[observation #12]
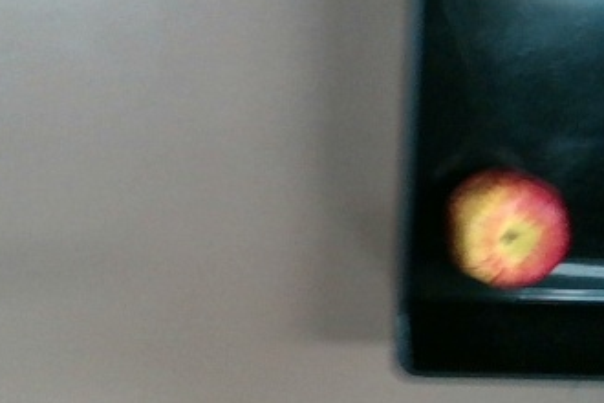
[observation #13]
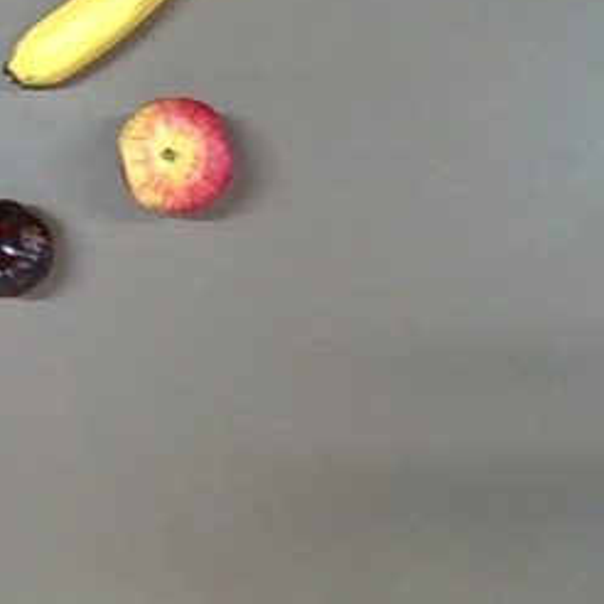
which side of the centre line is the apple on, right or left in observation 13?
left
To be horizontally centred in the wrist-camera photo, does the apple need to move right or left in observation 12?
left
